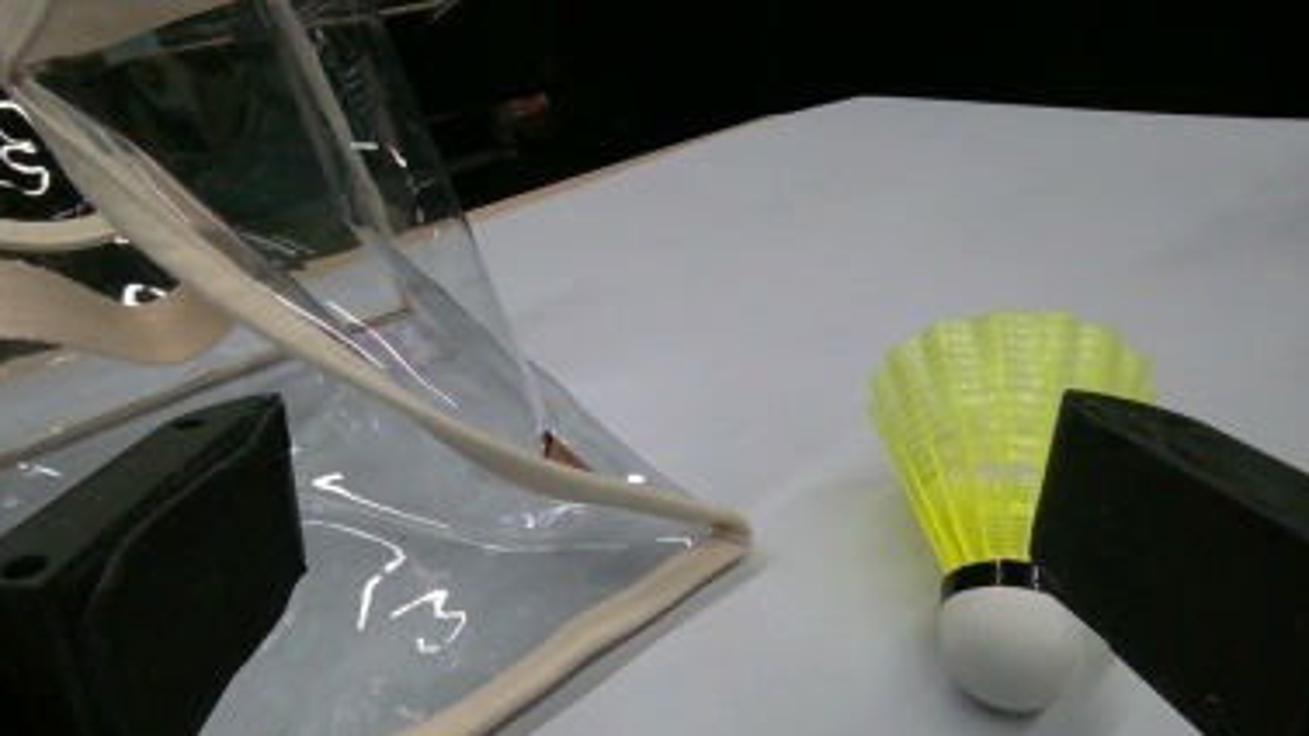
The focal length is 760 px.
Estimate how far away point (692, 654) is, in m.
0.177
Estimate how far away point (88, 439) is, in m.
0.295
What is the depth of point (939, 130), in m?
0.551
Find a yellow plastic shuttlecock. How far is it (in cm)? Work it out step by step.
Location: (970, 387)
Edge pixels: (955, 682), (1026, 313)
Span in the image = √((1026 − 955)² + (682 − 313)²) = 376 px
Real span ≈ 8.4 cm
Distance = focal length × real span / span in the image = 760 × 8.4 / 376 = 17.0 cm
